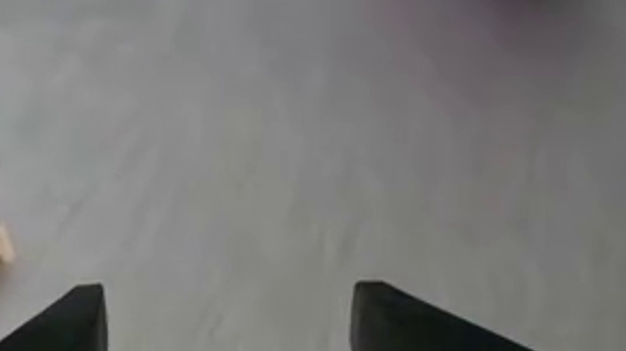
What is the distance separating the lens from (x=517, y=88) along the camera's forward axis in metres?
0.438

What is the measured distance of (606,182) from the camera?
446 mm

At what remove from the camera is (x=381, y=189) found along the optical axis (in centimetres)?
34.8

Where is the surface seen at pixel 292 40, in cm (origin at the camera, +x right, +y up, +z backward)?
(-1.1, 6.3, -35.6)

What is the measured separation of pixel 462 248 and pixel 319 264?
8.2 cm

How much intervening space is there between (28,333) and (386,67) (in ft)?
1.045

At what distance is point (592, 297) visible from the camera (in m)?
0.398

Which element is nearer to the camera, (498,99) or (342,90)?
(342,90)

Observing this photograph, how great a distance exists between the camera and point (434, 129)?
0.385m

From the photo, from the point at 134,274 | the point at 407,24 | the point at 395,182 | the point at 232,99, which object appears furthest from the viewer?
the point at 407,24

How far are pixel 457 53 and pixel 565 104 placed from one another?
7.7 cm

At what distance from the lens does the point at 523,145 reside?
41.9 cm

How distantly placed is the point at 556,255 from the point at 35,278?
0.861ft

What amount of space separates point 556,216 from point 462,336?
336mm

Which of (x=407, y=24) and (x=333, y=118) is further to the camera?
(x=407, y=24)

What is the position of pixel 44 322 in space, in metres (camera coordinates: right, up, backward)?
(-0.032, -0.018, -0.085)

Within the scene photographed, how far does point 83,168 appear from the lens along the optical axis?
0.872ft

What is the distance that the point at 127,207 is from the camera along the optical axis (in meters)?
0.269

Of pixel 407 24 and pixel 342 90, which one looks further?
pixel 407 24

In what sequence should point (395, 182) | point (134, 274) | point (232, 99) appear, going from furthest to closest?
point (395, 182) → point (232, 99) → point (134, 274)

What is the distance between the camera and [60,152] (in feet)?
0.863

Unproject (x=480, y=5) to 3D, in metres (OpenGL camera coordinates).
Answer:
(0.092, 0.096, -0.452)

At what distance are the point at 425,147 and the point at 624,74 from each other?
0.194m
